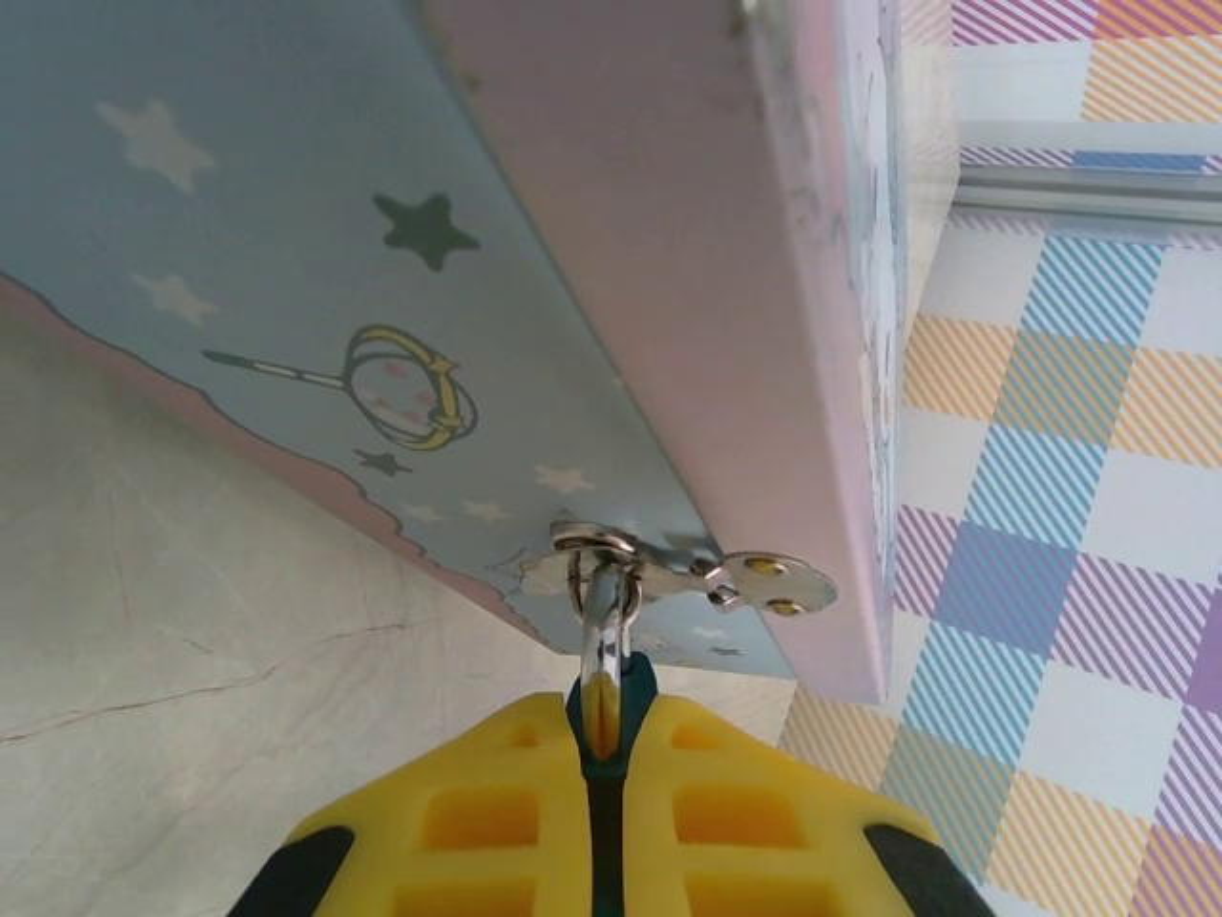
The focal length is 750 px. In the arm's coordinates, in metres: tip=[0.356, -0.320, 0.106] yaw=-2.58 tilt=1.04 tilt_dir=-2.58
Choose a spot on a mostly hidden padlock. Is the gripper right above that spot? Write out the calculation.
Mostly hidden padlock: at (602, 656)
Going straight down, the gripper lands at: (201, 562)
Gap right in the image ≈ 0.000 m
Gap up in the image ≈ 0.014 m, after correcting for the viewing angle (in raw pixels, the point is below the landing spot)
Image right, in the arm's axes = (cos(yaw), sin(yaw)) = (cos(-2.58), sin(-2.58)) = (-0.846, -0.533)
Image up, in the arm's axes = (-sin(yaw), cos(yaw)) = (0.533, -0.846)
Move = gap right × image right + gap up × image up = 0.000 × (-0.846, -0.533) + 0.014 × (0.533, -0.846) = (0.007, -0.012) m
New position = tip + move = (0.356, -0.320) + (0.007, -0.012) = (0.363, -0.332) m
Length of the move = √(0.007² + (-0.012)²) = 0.014 m
Lined up (within 0.02 m)? 0.014 < 0.02, so yes
